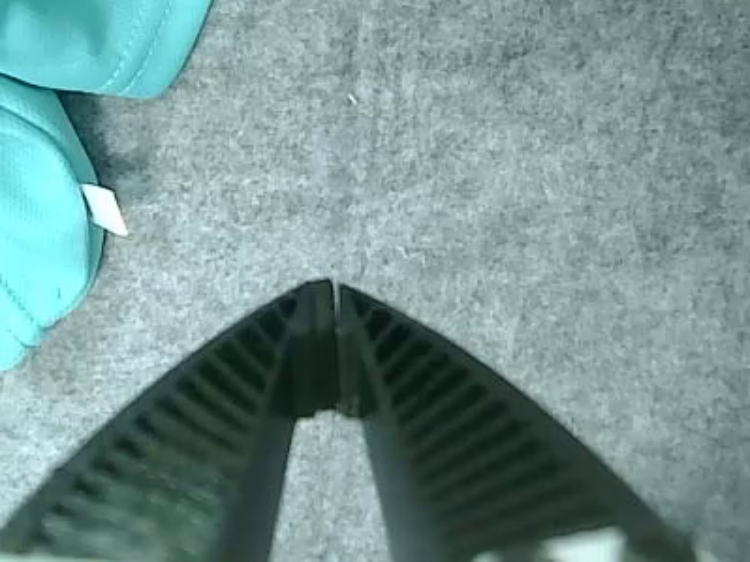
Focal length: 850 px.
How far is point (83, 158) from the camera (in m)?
0.223
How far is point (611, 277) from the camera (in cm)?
23.2
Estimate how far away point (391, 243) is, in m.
0.233
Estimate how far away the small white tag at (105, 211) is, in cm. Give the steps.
Real size ≈ 1.4 cm
Opposite edges: (96, 187), (113, 233)
Size in pixels = sqrt((113 - 96)^2 + (233 - 187)^2) = 49 px
Distance from the camera = focal length * real size / size in pixels = 850 * 1.4 / 49 = 24.3 cm
